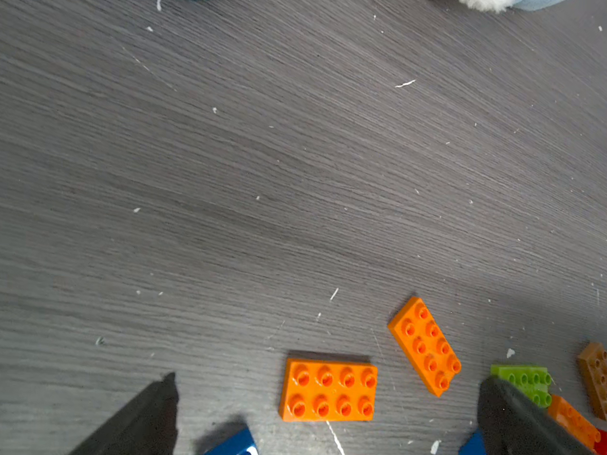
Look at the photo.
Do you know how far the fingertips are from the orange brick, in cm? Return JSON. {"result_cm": 12}
